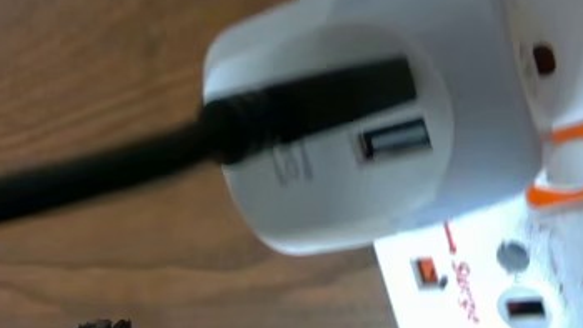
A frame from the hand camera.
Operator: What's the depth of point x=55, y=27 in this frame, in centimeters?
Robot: 23.3 cm
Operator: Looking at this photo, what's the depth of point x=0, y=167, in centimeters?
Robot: 28.3 cm
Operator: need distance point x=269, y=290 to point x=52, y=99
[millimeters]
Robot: 127 mm
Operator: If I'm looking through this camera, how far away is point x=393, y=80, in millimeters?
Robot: 81 mm
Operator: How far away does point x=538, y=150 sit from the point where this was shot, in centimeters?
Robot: 8.8 cm
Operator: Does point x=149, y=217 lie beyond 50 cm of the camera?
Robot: No
